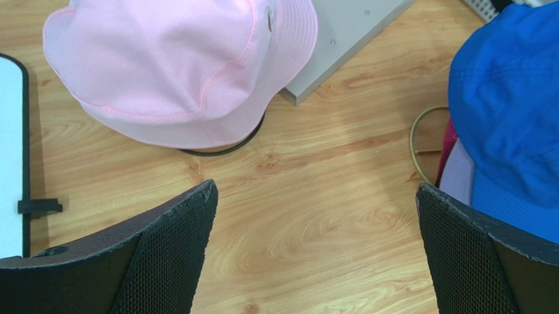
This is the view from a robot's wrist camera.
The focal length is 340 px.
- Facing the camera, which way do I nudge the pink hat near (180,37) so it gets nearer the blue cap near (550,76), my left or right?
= left
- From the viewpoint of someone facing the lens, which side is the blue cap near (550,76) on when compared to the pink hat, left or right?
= left
